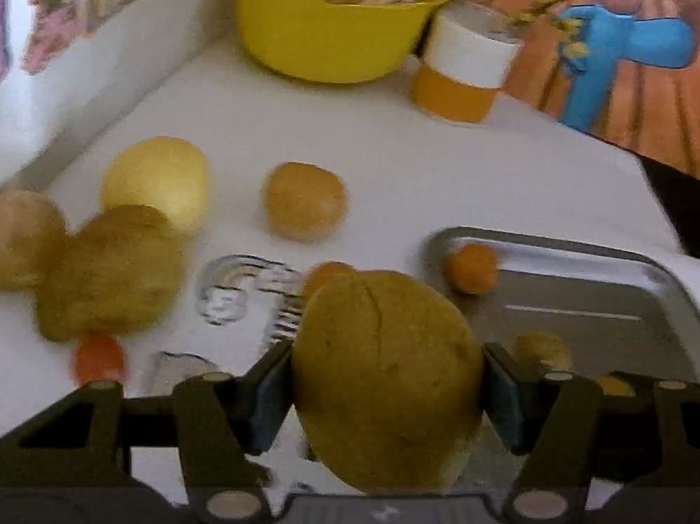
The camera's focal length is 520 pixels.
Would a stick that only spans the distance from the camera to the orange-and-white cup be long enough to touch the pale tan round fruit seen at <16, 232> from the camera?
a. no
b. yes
b
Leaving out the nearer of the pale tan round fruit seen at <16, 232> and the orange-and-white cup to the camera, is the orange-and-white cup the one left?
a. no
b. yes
b
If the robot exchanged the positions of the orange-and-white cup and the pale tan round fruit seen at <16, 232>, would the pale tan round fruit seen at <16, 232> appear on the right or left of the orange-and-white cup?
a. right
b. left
a
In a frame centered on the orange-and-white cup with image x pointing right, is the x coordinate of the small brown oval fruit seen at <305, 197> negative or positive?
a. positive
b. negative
b
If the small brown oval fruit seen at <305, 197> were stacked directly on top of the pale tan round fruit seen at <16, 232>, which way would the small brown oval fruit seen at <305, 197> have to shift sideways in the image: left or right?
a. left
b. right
a
